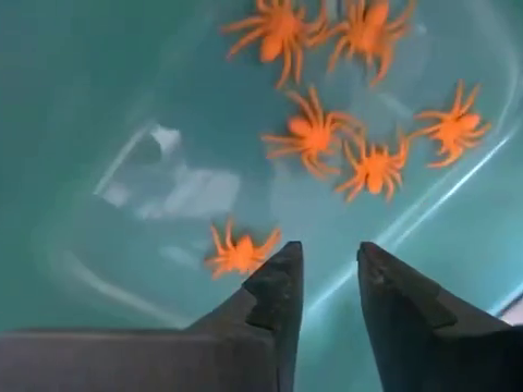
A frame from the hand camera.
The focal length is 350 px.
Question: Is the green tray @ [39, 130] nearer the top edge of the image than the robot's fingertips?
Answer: yes

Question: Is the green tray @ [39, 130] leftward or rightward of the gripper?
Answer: left

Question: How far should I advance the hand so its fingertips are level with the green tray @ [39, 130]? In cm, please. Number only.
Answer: 0.7

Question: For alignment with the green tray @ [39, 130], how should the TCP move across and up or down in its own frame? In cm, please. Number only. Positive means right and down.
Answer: [-8.8, -3.9]

